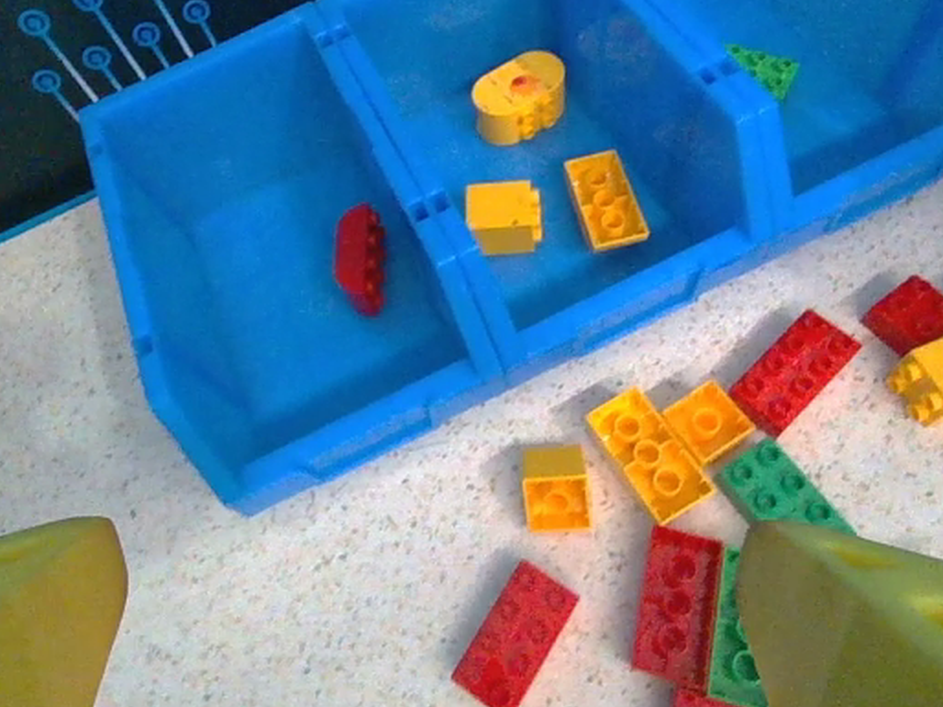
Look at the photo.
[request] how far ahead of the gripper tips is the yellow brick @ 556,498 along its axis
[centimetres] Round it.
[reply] roughly 21 centimetres
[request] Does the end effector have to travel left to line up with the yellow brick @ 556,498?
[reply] no
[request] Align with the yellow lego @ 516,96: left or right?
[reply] right
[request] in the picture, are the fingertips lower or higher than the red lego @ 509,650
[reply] higher
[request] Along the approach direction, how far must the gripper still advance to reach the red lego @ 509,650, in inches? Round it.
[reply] roughly 6 inches
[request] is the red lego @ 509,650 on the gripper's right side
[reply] yes
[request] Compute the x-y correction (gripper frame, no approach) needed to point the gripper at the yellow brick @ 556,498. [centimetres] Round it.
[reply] right 7 centimetres, down 18 centimetres
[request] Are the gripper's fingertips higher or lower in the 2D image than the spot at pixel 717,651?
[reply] higher
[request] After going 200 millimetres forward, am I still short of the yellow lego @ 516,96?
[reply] yes
